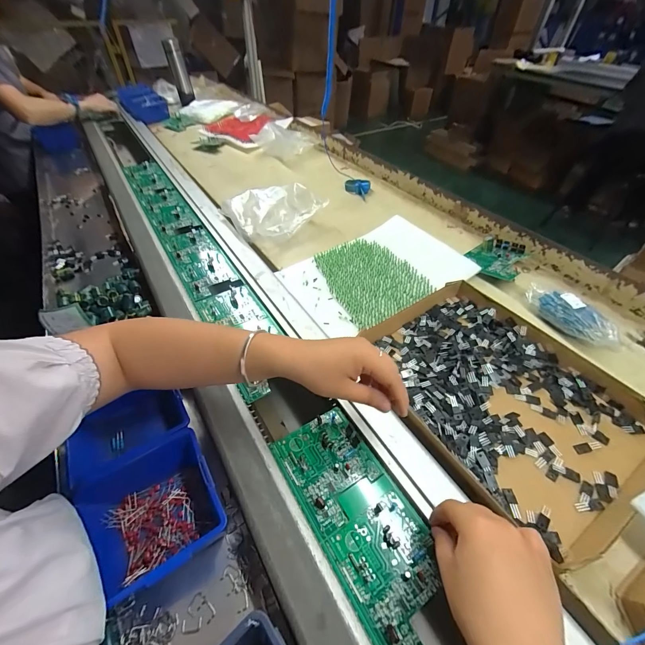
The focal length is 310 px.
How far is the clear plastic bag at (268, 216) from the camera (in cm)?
66.1
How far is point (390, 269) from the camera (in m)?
0.538
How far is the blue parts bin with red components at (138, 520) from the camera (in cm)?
32.0
